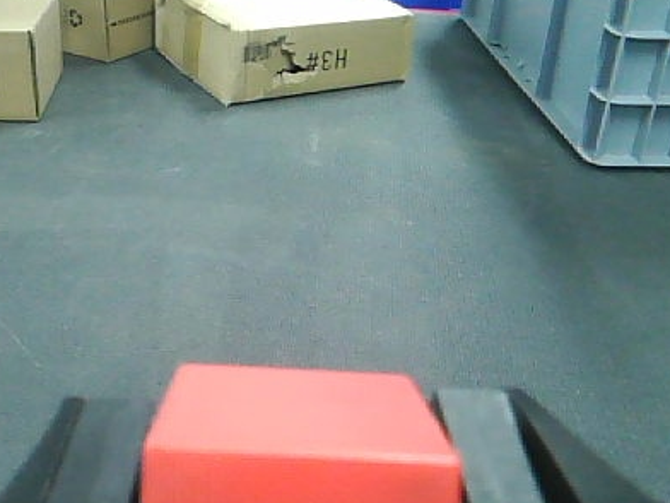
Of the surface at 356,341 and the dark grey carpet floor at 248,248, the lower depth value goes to the surface at 356,341.
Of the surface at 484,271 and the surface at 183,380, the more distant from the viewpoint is the surface at 484,271.
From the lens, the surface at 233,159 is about 81.8 centimetres away.
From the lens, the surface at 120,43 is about 104.9 centimetres away.
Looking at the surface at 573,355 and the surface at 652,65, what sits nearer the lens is the surface at 573,355.
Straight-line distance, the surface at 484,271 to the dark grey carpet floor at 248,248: 18.5 centimetres.
